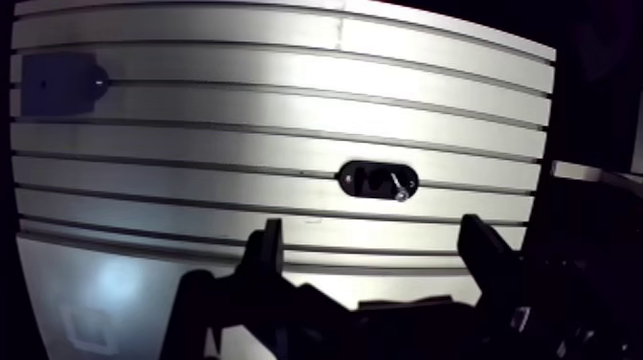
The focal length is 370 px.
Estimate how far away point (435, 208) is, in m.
0.478
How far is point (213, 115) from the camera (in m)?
0.428
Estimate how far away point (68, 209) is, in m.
0.445
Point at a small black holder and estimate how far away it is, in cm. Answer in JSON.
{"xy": [378, 179], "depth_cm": 44.6}
